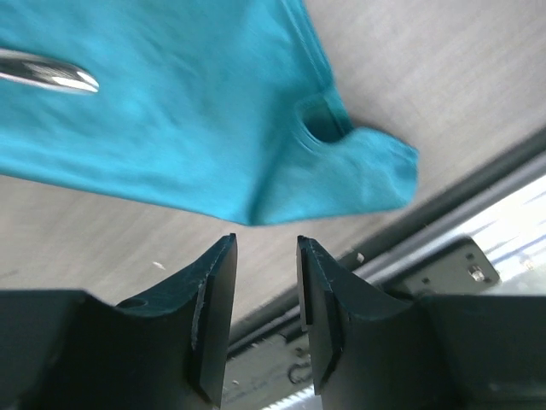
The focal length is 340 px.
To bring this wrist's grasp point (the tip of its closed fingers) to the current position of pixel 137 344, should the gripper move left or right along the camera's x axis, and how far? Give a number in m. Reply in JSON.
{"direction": "left", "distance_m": 0.018}

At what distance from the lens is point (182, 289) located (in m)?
0.09

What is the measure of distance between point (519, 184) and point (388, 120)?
12.3cm

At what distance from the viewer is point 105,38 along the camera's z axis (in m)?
0.17

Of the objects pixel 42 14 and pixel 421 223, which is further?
pixel 421 223

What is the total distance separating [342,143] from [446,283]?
0.570 feet

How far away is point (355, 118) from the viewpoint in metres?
0.20

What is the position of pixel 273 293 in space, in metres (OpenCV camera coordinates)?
(-0.001, 0.078, 0.294)

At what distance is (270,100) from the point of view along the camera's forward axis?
7.52 inches

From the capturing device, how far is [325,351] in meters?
0.08

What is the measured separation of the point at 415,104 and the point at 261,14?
105 mm

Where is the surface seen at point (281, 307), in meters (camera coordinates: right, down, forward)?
(0.007, 0.099, 0.324)

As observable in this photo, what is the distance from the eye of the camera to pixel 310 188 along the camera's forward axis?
0.716 ft

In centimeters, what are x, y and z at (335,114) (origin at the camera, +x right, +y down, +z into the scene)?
(3.7, -5.4, 19.9)

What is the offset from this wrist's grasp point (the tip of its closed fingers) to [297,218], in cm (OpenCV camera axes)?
(1.9, -0.9, 8.3)

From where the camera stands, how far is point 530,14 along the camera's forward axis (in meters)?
0.18

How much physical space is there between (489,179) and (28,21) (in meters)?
0.30

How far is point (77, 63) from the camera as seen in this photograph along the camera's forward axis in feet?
0.57

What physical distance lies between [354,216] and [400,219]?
3.7 cm

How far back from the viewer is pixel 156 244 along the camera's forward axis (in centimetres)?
25.3

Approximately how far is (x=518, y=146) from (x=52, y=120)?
11.73 inches

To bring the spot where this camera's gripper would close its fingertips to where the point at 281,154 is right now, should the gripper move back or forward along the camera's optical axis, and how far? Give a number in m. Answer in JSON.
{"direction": "forward", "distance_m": 0.062}

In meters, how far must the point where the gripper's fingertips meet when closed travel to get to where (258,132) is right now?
0.08

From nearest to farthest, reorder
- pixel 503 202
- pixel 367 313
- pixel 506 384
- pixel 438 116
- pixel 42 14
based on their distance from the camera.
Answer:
pixel 506 384 < pixel 367 313 < pixel 42 14 < pixel 438 116 < pixel 503 202

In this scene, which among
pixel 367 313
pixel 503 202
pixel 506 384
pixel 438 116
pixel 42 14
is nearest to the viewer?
pixel 506 384

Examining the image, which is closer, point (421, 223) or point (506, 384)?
point (506, 384)

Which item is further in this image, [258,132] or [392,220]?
[392,220]
